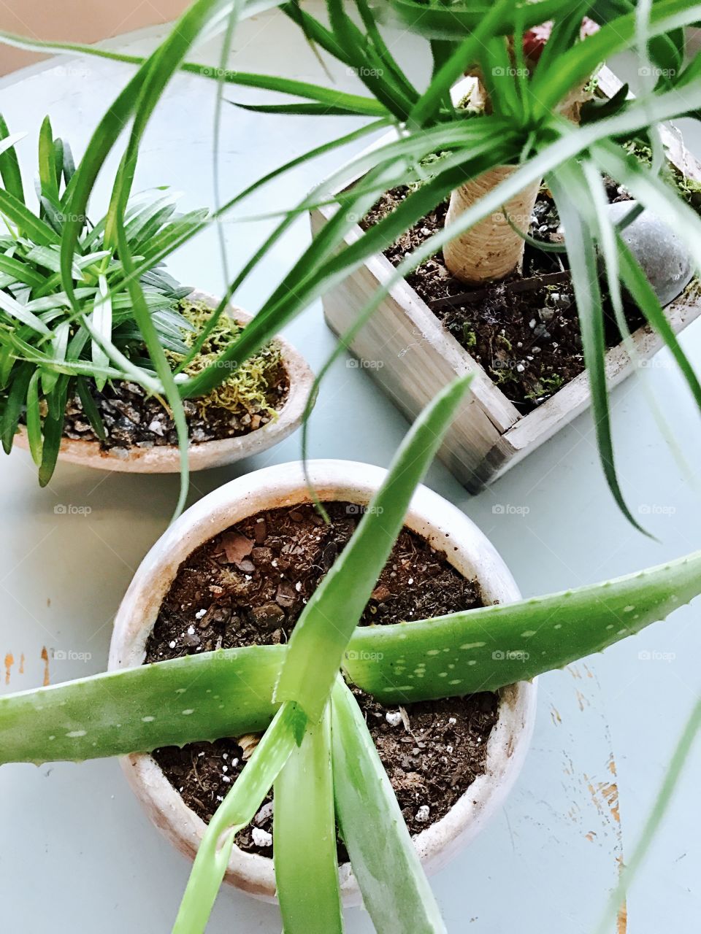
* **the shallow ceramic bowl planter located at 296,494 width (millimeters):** 207
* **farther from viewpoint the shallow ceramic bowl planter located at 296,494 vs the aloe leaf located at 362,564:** shallow ceramic bowl planter
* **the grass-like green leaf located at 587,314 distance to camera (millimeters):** 443
